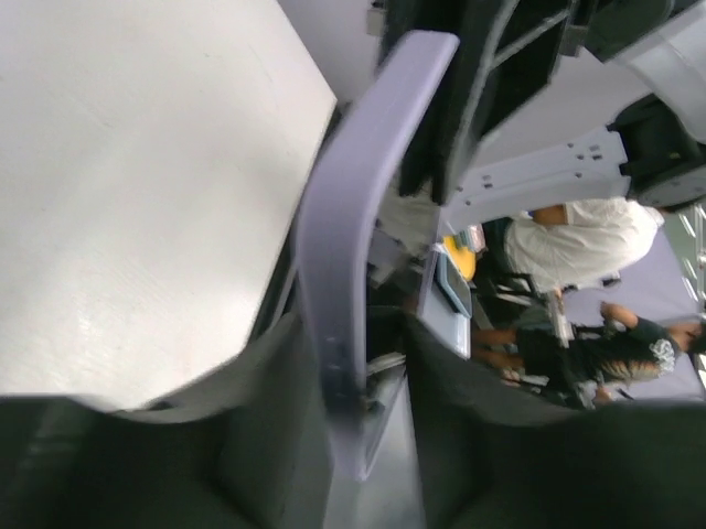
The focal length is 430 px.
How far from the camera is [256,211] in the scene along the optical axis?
1.494ft

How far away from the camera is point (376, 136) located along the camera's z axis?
0.072 m

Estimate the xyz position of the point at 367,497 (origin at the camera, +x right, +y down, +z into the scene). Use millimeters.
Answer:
(15, 270, 514)

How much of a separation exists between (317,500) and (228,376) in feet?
1.309

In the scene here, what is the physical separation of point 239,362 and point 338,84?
71.1 cm

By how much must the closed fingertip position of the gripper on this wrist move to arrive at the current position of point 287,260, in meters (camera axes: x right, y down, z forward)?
(-0.074, -0.029, 0.334)

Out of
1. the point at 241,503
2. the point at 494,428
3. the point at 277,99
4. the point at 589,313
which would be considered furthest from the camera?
the point at 589,313

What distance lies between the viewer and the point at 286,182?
51.4 cm

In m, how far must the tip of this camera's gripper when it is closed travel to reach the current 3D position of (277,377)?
0.054

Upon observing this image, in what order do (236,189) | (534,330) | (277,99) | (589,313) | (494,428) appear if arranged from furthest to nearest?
(589,313)
(534,330)
(277,99)
(236,189)
(494,428)

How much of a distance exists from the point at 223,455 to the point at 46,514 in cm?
3.0

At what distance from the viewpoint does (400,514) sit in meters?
0.574

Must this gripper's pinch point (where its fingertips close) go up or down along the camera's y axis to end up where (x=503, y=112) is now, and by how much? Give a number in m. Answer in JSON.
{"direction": "up", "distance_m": 0.067}

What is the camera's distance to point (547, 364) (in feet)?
10.808

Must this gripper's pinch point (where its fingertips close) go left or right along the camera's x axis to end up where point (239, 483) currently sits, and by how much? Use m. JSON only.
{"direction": "left", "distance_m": 0.017}

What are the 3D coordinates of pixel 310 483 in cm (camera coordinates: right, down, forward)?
(-4.4, 21.0, 42.8)

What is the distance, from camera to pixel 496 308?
3548 mm

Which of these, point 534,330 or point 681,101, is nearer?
point 681,101

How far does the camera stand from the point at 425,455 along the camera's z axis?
9.5cm

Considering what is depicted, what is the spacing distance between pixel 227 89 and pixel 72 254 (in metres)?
0.257

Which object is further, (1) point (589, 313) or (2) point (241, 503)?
(1) point (589, 313)

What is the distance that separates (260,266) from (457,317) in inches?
25.14

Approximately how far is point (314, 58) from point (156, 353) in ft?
1.835

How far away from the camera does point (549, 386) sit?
3303 mm

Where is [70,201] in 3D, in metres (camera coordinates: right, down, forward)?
(-0.190, -0.047, 0.286)

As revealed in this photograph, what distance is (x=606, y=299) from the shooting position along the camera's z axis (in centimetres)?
383.0

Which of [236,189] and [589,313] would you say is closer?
[236,189]
